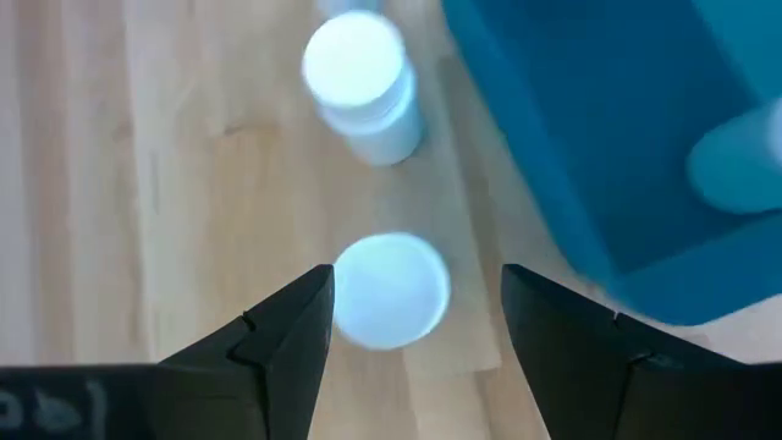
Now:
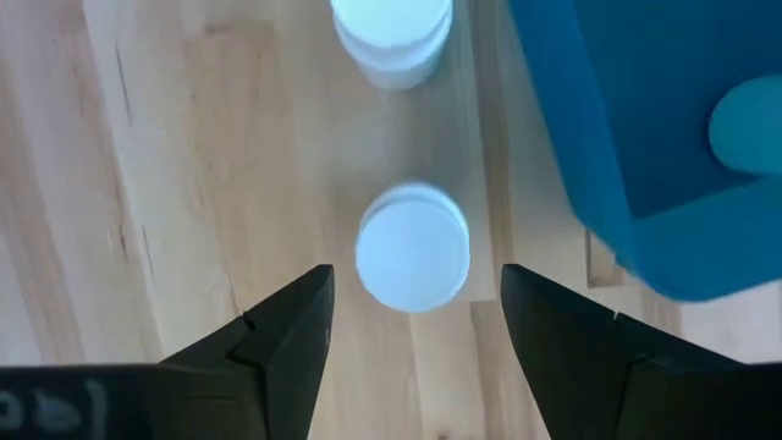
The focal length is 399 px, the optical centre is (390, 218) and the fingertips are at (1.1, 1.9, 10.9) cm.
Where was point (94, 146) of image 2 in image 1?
[124, 231]
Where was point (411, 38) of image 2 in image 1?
[372, 96]
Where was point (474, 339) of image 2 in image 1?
[483, 415]
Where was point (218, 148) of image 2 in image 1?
[228, 228]
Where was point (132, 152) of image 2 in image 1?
[155, 235]
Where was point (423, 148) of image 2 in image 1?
[415, 218]
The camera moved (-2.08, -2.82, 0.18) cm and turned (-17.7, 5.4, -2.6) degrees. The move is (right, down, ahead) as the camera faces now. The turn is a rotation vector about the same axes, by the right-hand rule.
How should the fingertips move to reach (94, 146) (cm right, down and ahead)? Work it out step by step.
Same point in image 1: (124, 231)
Lens distortion: small
Without the rotation = (124, 231) rotated by (17.7, -5.4, 2.6) degrees = (54, 86)
Shift in y = 86 − 146 = -60 px
Pixels from centre = 86 − 218 = -132 px
Depth = (focal length × move down − pixels from centre × move ahead) ÷ shift = (399 × (-2.82) − (-132) × 0.18) ÷ (-60) = (-1125.18 − (-23.76)) ÷ (-60) = -1101.42 ÷ (-60) = 18.4 cm
Right of the camera ≈ -13.8 cm
Down from the camera ≈ -3.4 cm
Offset = (right, down, depth) − fingertips = (-13.8, -3.4, 18.4) − (1.1, 1.9, 10.9) = (-14.9, -5.3, 7.5) cm
Between the fingers? no
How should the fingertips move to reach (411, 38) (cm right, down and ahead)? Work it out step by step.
Same point in image 1: (372, 96)
Lens distortion: small
Without the rotation = (372, 96) rotated by (17.7, -5.4, 2.6) degrees = (337, -62)
Shift in y = -62 − 38 = -100 px
Pixels from centre = -62 − 218 = -280 px
Depth = (focal length × move down − pixels from centre × move ahead) ÷ shift = (399 × (-2.82) − (-280) × 0.18) ÷ (-100) = (-1125.18 − (-50.4)) ÷ (-100) = -1074.78 ÷ (-100) = 10.7 cm
Right of the camera = (x − centre x) × depth ÷ focal length = (411 − 390) × 10.7 ÷ 399 = 0.6 cm
Down from the camera = (y − centre y) × depth ÷ focal length = (38 − 218) × 10.7 ÷ 399 = -4.8 cm
Offset = (right, down, depth) − fingertips = (0.6, -4.8, 10.7) − (1.1, 1.9, 10.9) = (-0.5, -6.7, -0.2) cm
Between the fingers? no
